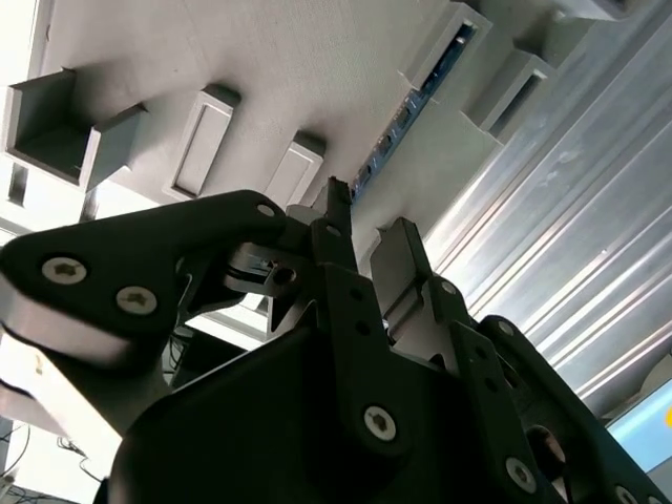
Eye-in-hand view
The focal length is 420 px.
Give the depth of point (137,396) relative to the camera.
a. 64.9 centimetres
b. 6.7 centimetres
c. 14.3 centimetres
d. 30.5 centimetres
b

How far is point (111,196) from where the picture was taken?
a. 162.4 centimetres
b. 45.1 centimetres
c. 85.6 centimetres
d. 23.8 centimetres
d

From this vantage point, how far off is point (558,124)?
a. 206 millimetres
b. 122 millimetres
a

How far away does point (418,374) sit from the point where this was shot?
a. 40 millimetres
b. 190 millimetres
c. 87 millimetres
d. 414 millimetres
c

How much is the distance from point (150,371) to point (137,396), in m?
0.005 metres

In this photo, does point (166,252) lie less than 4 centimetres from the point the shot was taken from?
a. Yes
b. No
b

